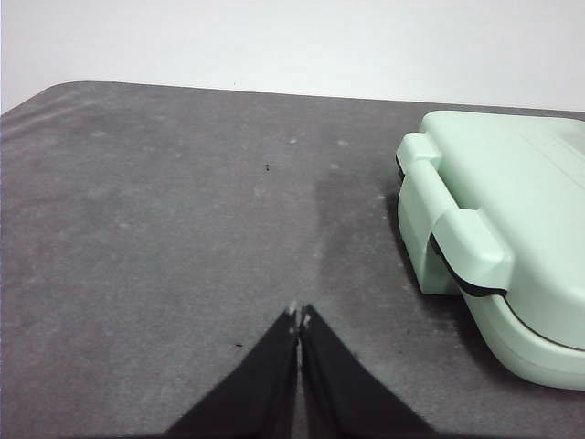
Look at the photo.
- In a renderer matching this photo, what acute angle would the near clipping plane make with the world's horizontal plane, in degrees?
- 56 deg
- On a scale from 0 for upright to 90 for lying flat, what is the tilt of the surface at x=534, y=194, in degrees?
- 89 deg
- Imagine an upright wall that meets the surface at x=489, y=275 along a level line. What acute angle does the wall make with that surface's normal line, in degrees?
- 78 deg
